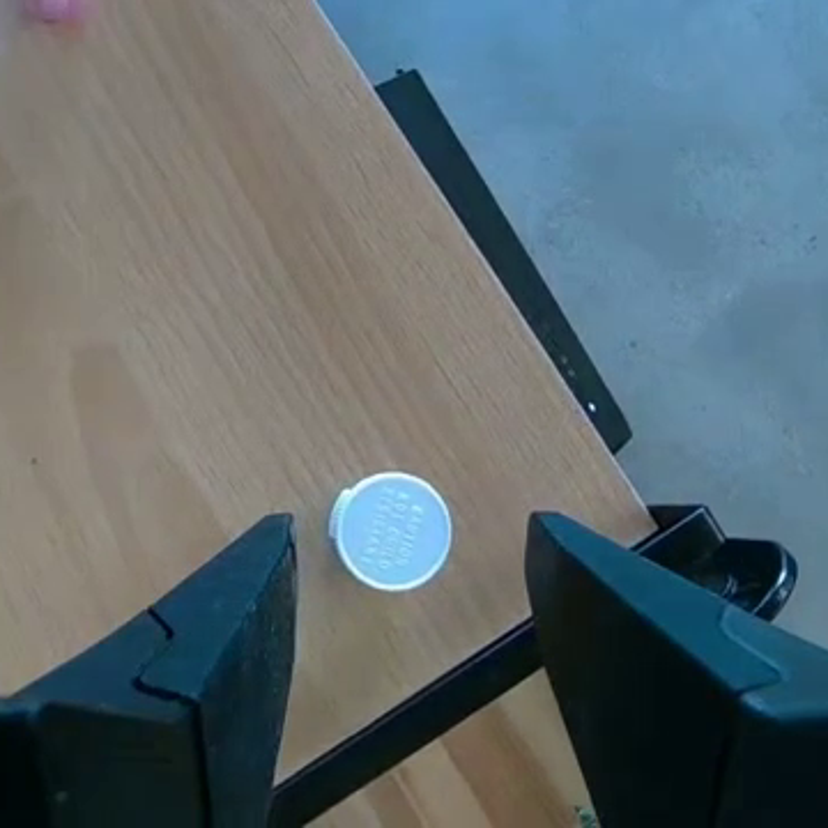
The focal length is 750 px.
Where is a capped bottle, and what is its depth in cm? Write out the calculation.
Pixel: (389, 530)
Edges: (365, 477), (419, 584)
Size in the image = √((419 - 365)² + (584 - 477)²) = 120 px
Actual size ≈ 2.6 cm
Depth = focal length × actual size / size in the image = 750 × 2.6 / 120 = 16.2 cm
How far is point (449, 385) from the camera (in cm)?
23.5
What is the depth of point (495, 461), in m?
0.233
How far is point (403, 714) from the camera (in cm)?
19.5
